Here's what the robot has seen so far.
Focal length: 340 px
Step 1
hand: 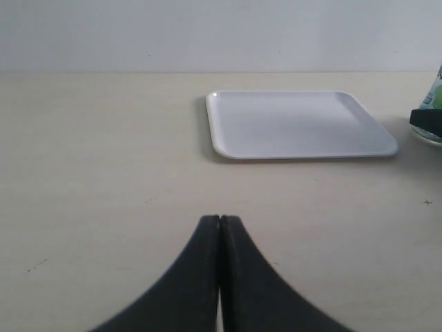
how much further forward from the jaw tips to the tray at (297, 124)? 39.7 cm.
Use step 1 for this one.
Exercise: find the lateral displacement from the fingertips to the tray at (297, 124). Close to 11.6 cm to the right.
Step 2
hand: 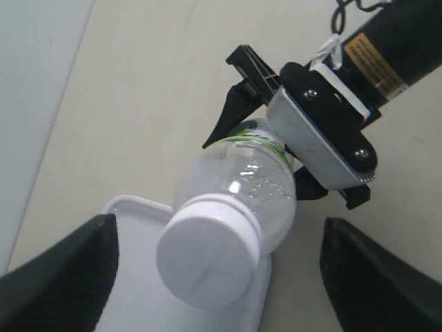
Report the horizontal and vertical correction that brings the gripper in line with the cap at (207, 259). The move is 0.6 cm to the left and 1.1 cm down.
